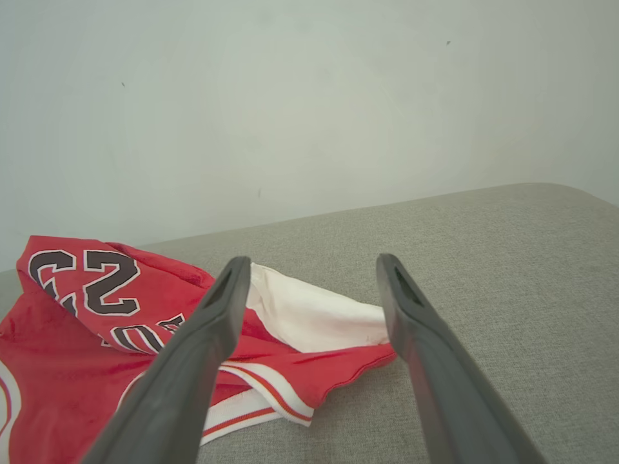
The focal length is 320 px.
Depth of the surface at 405,102 from the viewer, in cm? Round it. Leave out the unit.
Answer:
57
Report the depth value at the surface at 418,67. I need it in cm. Round it. Leave out the unit.
Answer:
55
The jersey at 106,336 and the surface at 158,91: how much farther off is the second one, in cm? Round it. Leave out the unit.
Answer:
37
depth check: the surface at 82,204 beyond the surface at 554,89? Return a boolean.
Answer:
true
Is the surface at 95,159 in front of the surface at 443,305, as seen from the camera? Return a boolean.
Answer:
false
Measure the surface at 443,305 to the jersey at 106,336, straight line. I need it in cm. Round it. Leave out the unit.
Answer:
26
